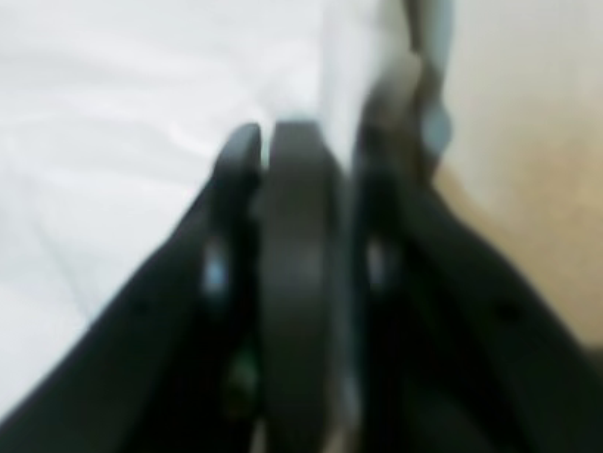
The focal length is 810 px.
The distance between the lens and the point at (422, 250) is 0.091m.
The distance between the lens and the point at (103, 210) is 0.129m.
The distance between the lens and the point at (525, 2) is 0.110m.
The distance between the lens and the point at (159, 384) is 0.074m.
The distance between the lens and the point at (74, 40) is 0.133m.
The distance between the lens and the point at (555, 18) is 0.108m.
